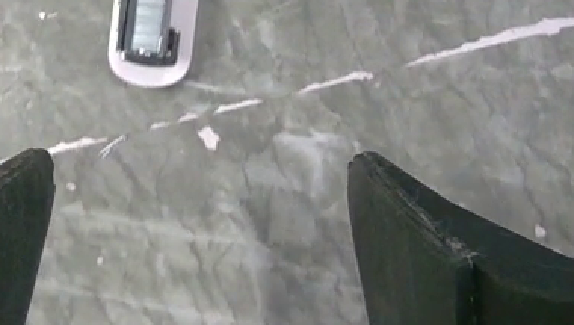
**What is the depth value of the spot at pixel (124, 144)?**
The spot at pixel (124, 144) sits about 23.7 cm away.

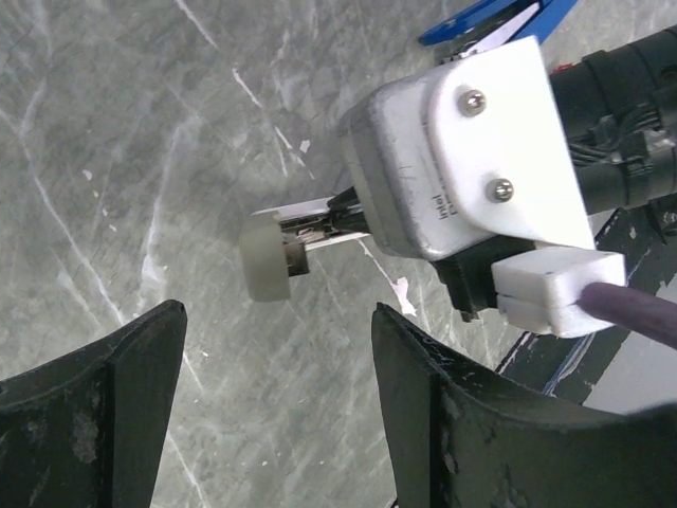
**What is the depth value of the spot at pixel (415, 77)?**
The spot at pixel (415, 77) sits about 10.3 cm away.

